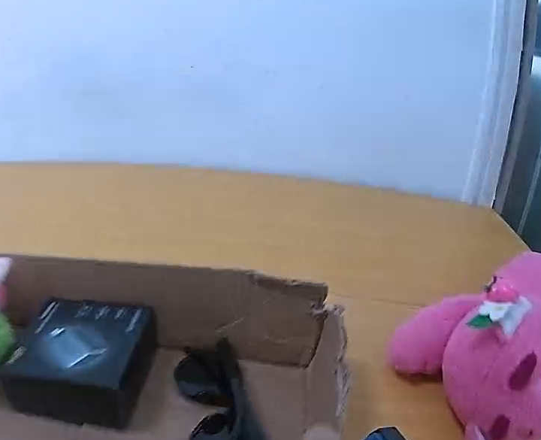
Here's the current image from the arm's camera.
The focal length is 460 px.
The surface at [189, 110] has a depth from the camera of 82.3 centimeters.
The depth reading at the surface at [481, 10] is 74.8 centimeters.
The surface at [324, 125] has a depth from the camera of 84.1 centimeters.
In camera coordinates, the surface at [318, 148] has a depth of 85.9 centimeters.
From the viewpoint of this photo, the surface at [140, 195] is 72.0 centimeters away.
